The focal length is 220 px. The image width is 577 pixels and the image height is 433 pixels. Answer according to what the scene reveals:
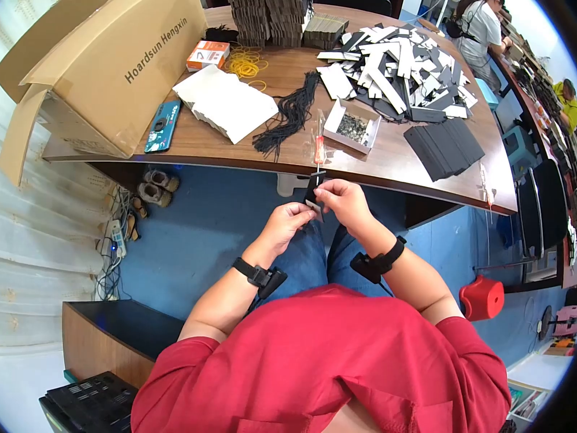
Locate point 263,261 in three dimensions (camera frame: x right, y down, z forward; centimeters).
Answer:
(-4.5, 8.2, 40.0)

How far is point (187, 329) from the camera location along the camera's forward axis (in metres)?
0.324

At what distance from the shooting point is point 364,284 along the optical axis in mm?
525

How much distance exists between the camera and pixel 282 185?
112.3 cm

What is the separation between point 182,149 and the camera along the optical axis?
0.438m

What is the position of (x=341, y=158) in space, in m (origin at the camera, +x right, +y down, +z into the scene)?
(0.106, -0.114, 0.425)

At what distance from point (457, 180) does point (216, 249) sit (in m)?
1.104

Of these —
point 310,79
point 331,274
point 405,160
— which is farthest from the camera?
point 331,274

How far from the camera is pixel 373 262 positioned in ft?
1.254

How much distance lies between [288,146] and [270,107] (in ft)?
0.344

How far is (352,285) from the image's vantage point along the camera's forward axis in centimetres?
53.7

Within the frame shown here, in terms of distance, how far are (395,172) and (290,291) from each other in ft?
1.169

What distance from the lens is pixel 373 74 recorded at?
1.436 ft

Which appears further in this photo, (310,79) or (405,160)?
(310,79)

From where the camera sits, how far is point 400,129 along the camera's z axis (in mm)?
455

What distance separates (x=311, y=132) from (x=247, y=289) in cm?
33.6

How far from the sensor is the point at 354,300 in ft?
0.957

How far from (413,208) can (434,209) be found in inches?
5.53

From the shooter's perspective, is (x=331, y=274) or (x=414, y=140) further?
(x=331, y=274)

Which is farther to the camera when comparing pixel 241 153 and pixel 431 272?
pixel 241 153

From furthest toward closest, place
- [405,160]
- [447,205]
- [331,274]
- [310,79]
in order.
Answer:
[447,205]
[331,274]
[310,79]
[405,160]

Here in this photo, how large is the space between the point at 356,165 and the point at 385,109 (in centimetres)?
18.8

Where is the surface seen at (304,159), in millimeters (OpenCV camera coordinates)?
(33, -110, 427)
